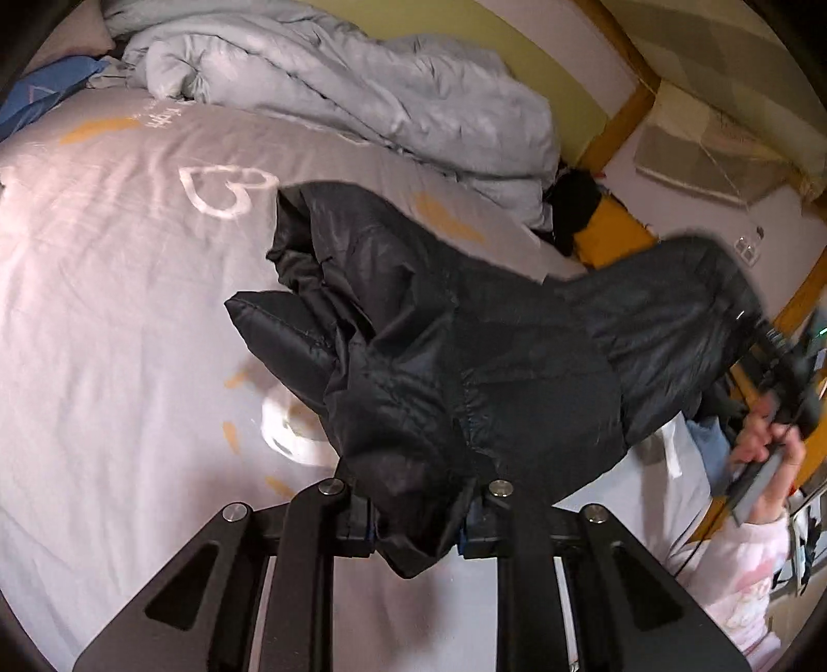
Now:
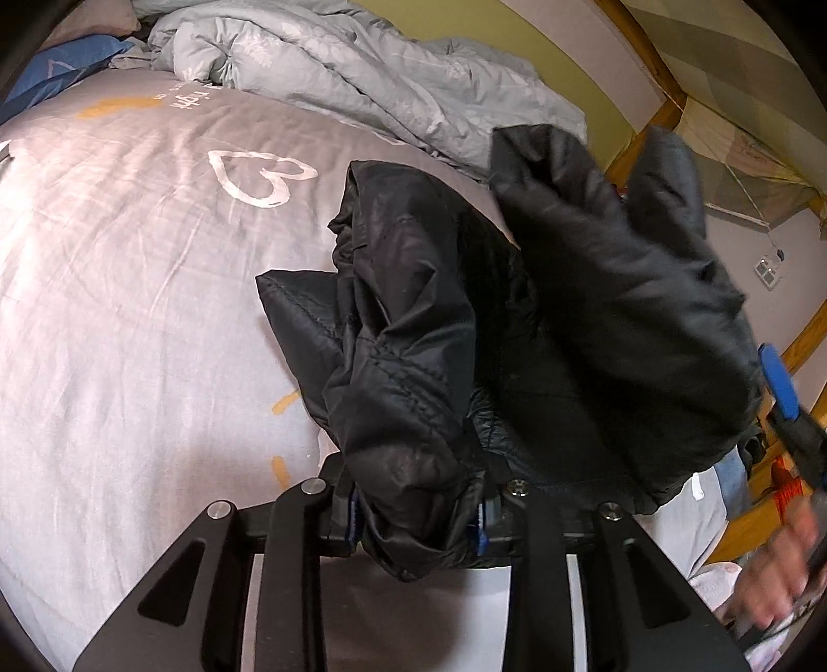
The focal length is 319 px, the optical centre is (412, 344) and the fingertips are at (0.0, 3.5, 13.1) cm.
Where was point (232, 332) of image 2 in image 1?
[199, 327]
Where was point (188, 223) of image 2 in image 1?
[161, 237]
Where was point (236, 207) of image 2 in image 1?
[202, 220]
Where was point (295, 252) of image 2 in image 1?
[253, 257]
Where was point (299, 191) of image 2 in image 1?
[260, 200]
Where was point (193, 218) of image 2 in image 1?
[165, 233]
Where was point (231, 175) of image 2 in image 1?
[199, 190]
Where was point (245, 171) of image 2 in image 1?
[212, 185]
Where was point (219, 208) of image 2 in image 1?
[187, 222]
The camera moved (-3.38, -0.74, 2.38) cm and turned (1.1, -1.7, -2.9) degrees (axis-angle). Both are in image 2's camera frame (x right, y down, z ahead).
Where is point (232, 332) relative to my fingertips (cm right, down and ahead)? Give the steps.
Same point in image 1: (199, 327)
Lens distortion: too large to triangulate
Depth by eye ≈ 13.8 cm
Right of the camera ≈ -8.8 cm
Down from the camera ≈ -0.6 cm
From the fingertips = (right, down, depth) - fingertips = (-8.8, -0.6, 13.8) - (0.0, 3.5, 13.1) = (-8.8, -4.1, 0.7) cm
Would closing now pinch that exact spot? no
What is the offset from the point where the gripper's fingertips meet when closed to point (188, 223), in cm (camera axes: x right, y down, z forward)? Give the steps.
Same point in image 1: (161, 237)
Lens distortion: too large to triangulate
Depth by eye ≈ 15.9 cm
Right of the camera ≈ -14.7 cm
Down from the camera ≈ -7.9 cm
From the fingertips = (right, down, depth) - fingertips = (-14.7, -7.9, 15.9) - (0.0, 3.5, 13.1) = (-14.7, -11.4, 2.8) cm
Would closing now pinch that exact spot? no
